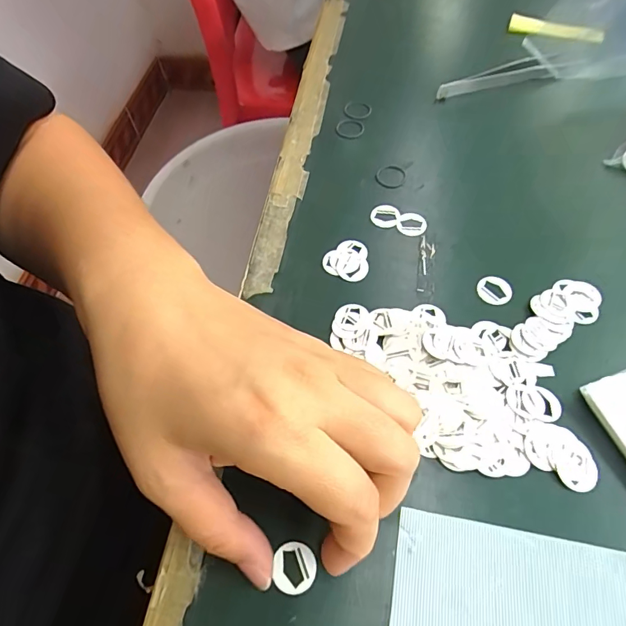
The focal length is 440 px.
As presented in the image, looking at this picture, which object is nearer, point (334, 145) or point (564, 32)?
point (334, 145)

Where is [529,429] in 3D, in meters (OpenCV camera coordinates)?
(0.100, 0.054, 0.202)

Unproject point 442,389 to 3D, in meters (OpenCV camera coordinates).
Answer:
(0.062, 0.036, 0.210)

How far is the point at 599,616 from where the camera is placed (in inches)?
6.59

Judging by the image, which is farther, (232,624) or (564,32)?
(564,32)

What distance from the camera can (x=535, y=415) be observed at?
0.673ft

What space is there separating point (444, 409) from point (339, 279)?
9.3 cm

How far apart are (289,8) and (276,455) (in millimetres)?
844

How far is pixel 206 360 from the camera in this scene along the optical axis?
15.0 cm

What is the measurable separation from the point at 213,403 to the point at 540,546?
0.484ft

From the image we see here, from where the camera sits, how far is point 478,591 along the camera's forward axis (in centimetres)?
17.3

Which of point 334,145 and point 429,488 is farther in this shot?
point 334,145

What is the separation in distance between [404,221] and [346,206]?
0.040 metres

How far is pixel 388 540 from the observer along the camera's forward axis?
0.601 ft

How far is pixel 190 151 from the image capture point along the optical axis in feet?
2.517

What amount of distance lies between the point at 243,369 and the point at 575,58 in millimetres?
375

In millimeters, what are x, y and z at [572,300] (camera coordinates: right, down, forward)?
(141, -7, 238)

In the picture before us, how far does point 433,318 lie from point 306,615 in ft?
0.484

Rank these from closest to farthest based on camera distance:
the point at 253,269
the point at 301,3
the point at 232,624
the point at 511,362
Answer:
the point at 232,624 → the point at 511,362 → the point at 253,269 → the point at 301,3

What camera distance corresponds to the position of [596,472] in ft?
0.632

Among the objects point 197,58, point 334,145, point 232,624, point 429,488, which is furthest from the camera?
point 197,58

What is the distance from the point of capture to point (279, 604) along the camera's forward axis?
0.568 feet

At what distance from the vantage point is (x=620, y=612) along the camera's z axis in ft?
0.551
